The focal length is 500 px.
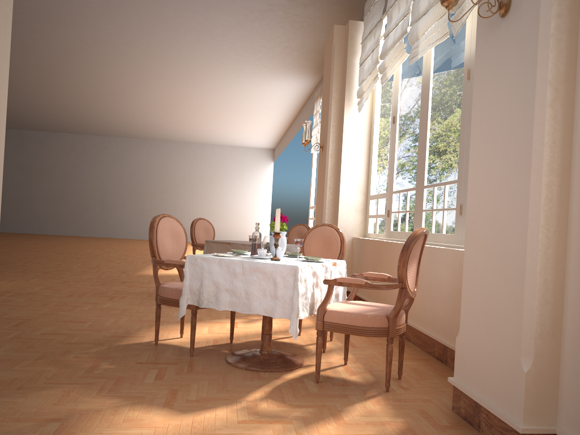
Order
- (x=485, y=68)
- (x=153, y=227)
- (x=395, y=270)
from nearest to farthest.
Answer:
(x=485, y=68)
(x=153, y=227)
(x=395, y=270)

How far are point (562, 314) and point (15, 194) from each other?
21048mm

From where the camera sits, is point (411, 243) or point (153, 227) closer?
point (411, 243)

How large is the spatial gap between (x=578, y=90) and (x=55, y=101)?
1463cm

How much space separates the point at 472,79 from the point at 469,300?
74.6 inches

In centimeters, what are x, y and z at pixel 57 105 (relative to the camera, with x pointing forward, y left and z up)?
(1464, 678, 344)

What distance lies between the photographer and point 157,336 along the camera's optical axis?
3.55 meters

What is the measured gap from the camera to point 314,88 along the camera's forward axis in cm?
1129

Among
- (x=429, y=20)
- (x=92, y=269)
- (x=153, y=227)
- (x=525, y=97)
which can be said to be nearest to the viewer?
(x=525, y=97)

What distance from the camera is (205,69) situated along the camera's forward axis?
10355mm

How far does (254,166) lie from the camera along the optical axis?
20582mm

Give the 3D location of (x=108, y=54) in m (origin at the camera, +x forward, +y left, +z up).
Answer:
(9.69, 3.50, 3.27)

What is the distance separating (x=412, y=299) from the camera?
3031 millimetres

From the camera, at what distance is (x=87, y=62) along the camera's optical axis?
33.8 ft

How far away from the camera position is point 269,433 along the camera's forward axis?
2.16 meters

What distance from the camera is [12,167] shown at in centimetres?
1940

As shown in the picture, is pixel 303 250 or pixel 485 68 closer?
pixel 485 68

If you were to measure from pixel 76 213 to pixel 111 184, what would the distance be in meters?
1.76

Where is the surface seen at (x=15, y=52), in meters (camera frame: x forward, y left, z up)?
(9.96, 5.45, 3.38)

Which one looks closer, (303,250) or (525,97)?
(525,97)

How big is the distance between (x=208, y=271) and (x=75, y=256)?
8.30 metres

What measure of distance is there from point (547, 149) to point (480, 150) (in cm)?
47

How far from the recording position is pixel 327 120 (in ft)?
20.9
